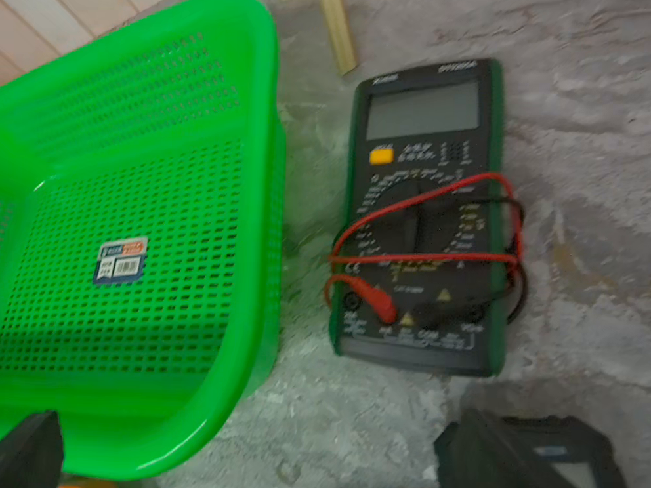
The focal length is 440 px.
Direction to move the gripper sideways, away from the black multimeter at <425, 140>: left.
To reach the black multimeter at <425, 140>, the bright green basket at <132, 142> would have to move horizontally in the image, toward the right.
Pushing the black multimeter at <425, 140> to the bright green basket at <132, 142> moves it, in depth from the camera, farther
